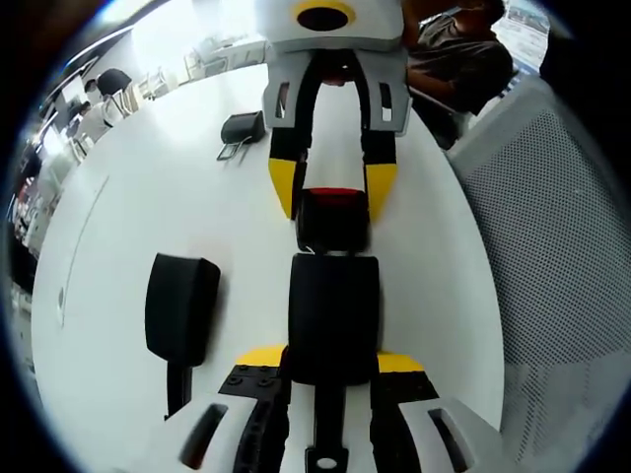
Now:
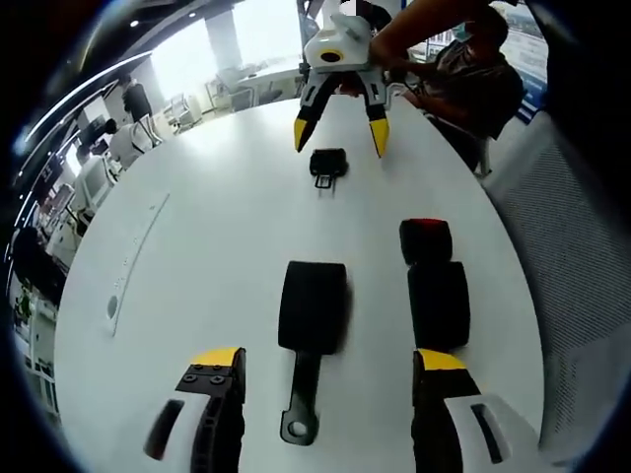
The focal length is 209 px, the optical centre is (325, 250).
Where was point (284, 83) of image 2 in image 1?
[260, 53]
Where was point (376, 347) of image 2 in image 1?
hidden
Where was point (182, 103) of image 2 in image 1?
[159, 76]
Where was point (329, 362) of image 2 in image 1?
[199, 369]
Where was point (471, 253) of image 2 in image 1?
[412, 243]
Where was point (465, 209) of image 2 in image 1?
[414, 182]
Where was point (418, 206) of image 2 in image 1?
[343, 175]
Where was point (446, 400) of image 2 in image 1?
on the gripper
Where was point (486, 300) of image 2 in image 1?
[425, 312]
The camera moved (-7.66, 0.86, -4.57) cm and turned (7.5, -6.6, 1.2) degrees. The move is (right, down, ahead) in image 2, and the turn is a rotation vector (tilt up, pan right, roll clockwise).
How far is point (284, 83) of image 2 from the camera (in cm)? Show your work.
In image 1: (260, 53)
Lens distortion: too large to triangulate
Depth by eye ≈ 166.1 cm
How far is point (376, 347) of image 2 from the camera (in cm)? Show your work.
In image 1: hidden, so can't triangulate
Depth by eye ≈ 15.4 cm
